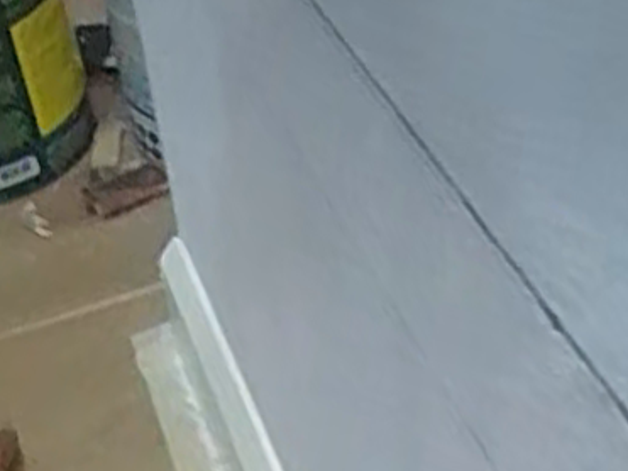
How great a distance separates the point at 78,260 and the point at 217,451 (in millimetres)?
212

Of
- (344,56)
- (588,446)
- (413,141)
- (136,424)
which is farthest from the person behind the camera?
(136,424)

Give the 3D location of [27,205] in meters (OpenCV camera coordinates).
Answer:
(-0.207, -0.021, 0.855)

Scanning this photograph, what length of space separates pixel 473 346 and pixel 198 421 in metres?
0.47

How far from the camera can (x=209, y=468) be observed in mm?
657

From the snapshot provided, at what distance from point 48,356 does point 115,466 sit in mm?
106

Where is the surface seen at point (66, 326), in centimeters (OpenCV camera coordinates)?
(-15.7, 5.8, 75.7)

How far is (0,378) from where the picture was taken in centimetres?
72.1

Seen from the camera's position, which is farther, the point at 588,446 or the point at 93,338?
the point at 93,338

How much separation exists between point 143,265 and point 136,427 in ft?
0.46

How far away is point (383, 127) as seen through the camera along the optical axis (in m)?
0.24

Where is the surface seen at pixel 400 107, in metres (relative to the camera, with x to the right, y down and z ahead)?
(0.016, -0.024, 0.225)

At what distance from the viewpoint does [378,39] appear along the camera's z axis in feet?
0.72

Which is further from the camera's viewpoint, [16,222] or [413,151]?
[16,222]

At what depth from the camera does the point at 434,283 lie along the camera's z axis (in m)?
0.23

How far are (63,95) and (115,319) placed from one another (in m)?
0.21

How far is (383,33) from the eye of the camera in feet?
0.70

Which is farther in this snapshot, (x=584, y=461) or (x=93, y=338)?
(x=93, y=338)

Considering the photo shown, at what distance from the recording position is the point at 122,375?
0.72 metres

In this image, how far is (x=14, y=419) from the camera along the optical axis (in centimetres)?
69.7

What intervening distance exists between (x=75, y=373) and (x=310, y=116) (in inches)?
17.72

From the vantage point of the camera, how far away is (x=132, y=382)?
71.2 cm

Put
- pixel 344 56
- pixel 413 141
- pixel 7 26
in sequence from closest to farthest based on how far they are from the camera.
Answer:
pixel 413 141 < pixel 344 56 < pixel 7 26
